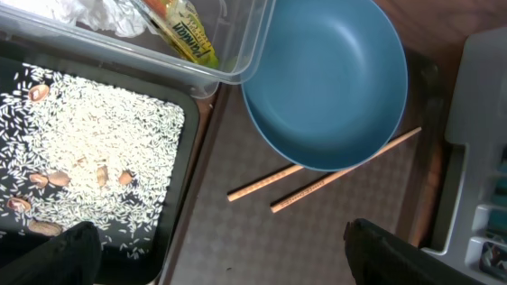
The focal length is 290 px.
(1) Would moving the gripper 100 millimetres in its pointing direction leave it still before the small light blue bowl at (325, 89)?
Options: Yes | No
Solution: Yes
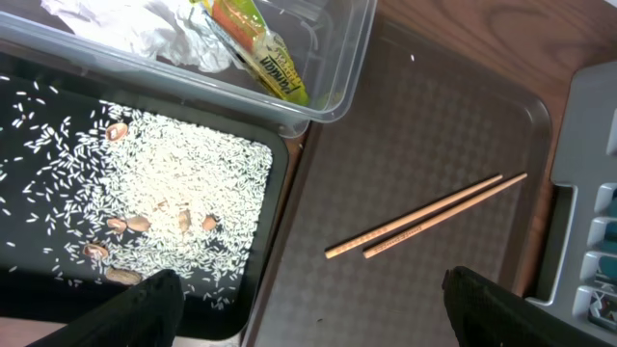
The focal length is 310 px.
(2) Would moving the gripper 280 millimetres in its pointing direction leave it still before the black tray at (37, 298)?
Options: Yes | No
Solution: No
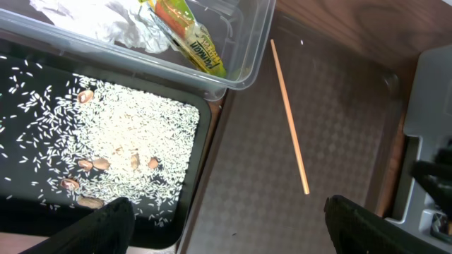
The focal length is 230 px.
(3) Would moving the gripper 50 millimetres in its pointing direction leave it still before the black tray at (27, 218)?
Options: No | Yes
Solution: Yes
